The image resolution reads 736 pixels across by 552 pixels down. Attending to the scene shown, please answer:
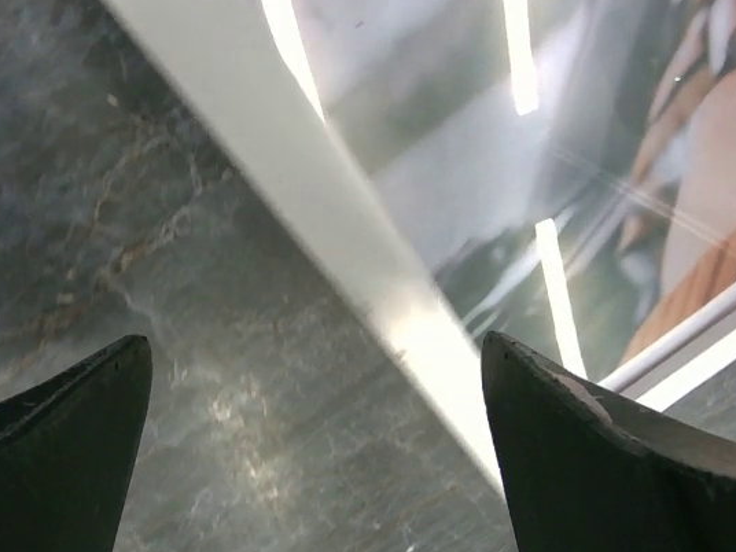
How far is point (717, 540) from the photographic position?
63mm

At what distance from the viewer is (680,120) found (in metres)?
0.180

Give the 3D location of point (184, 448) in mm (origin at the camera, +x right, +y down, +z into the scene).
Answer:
(-58, 54, 183)

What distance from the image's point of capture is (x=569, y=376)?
0.114 meters

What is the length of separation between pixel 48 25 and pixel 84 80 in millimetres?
12

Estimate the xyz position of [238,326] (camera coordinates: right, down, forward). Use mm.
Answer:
(-37, 14, 167)

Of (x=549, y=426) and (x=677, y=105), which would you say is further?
(x=677, y=105)

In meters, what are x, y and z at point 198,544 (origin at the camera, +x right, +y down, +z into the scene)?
(-0.062, 0.098, 0.212)

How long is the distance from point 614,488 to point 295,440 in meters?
0.134

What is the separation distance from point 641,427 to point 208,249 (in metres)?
0.105

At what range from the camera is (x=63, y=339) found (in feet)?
0.480

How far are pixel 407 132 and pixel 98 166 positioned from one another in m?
0.072

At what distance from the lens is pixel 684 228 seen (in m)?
0.208

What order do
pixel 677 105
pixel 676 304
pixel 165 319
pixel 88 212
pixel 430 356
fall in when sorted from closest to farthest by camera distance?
pixel 88 212
pixel 165 319
pixel 677 105
pixel 430 356
pixel 676 304

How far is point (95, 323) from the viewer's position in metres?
0.148

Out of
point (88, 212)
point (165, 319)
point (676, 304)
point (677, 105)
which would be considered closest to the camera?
point (88, 212)

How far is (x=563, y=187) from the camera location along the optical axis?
0.577 ft

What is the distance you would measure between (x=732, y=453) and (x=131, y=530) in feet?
0.595

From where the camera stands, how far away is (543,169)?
168mm

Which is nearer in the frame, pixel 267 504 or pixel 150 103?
pixel 150 103

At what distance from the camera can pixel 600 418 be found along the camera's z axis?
9.4cm

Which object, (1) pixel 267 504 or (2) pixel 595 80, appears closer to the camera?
(2) pixel 595 80

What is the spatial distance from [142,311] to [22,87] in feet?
0.202
